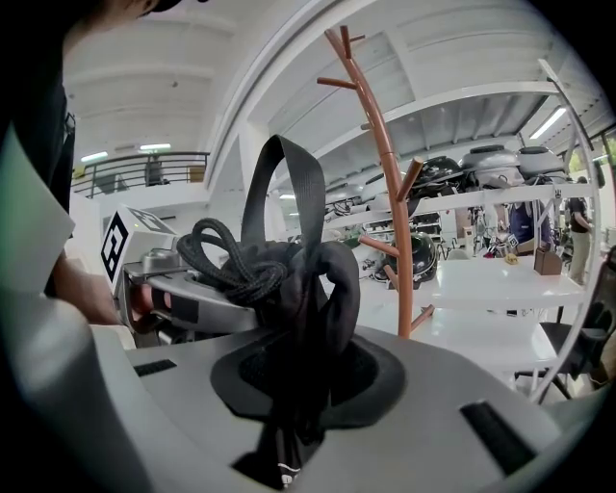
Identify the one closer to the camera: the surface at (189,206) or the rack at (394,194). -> rack at (394,194)
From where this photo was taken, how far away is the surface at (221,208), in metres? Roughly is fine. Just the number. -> 3.8
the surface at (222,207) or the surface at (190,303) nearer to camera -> surface at (190,303)
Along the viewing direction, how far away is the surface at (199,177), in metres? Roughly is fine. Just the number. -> 2.9
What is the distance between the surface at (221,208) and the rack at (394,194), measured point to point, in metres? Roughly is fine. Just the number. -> 4.5
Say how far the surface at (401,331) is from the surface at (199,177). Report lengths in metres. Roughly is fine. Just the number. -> 4.4
